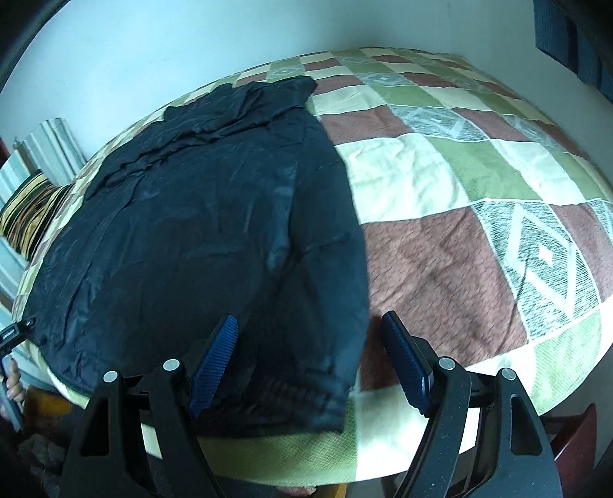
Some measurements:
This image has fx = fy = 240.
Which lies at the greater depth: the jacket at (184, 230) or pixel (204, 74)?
Pixel (204, 74) is the farther one.
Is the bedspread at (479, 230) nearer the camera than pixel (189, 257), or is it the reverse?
The bedspread at (479, 230) is closer.
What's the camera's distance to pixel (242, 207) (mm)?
Around 174 millimetres.
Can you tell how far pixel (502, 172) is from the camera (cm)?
Roughly 15.9 centimetres from the viewpoint.
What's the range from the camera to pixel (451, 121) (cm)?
About 21.8 centimetres.
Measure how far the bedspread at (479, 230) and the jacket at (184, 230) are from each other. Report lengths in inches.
It's about 9.1 inches.
